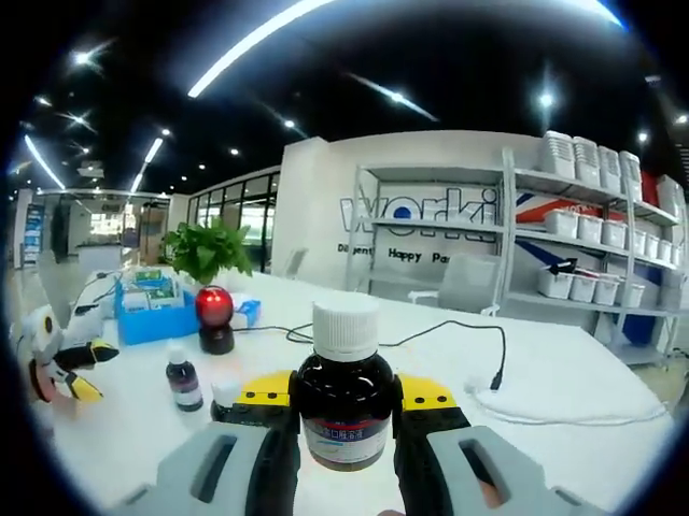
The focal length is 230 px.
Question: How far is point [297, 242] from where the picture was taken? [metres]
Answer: 3.19 m

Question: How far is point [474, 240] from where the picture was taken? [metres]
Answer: 2.21 m

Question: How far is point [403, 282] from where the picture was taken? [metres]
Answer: 2.14 m

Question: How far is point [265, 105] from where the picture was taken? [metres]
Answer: 2.30 m

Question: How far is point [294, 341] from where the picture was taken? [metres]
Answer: 0.52 m

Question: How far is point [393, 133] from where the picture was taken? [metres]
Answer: 2.53 m

